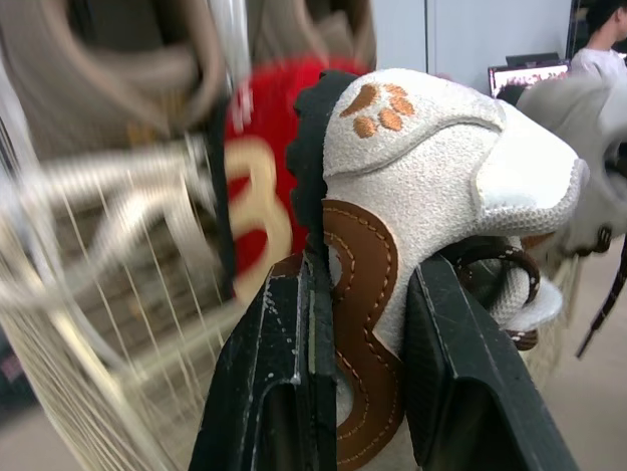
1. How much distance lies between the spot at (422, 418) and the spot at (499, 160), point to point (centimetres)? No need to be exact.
As the crow flies, the spot at (422, 418) to the spot at (499, 160) is 5 cm.
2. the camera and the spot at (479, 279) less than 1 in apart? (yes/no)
no
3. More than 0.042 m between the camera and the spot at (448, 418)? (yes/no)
yes
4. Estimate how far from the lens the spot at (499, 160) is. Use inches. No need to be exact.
The estimated depth of the spot at (499, 160) from the camera is 3 in.
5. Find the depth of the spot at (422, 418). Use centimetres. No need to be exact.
In camera coordinates, the spot at (422, 418) has a depth of 7 cm.
